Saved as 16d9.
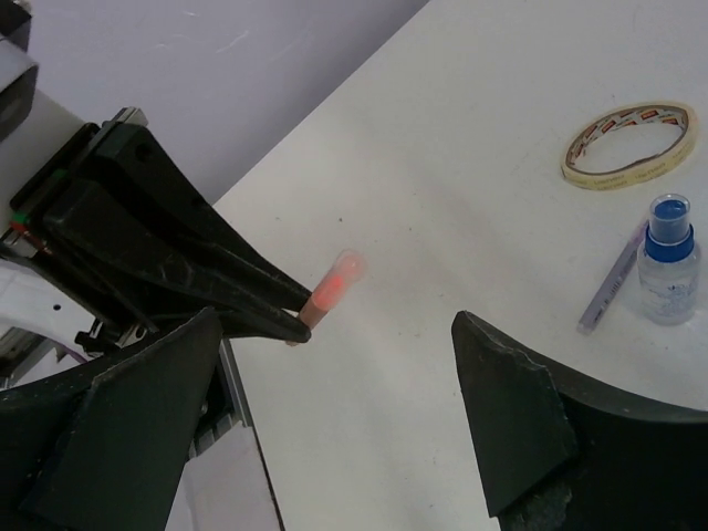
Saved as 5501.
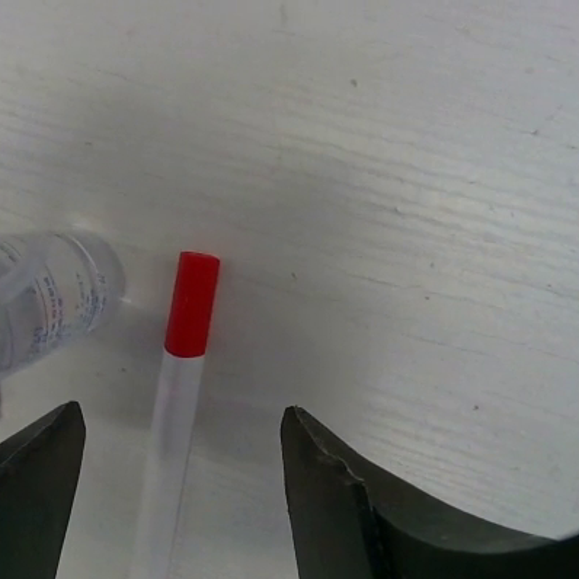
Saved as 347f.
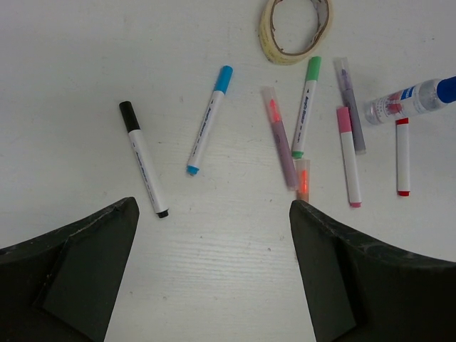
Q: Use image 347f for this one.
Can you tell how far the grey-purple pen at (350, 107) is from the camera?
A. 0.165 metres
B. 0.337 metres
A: B
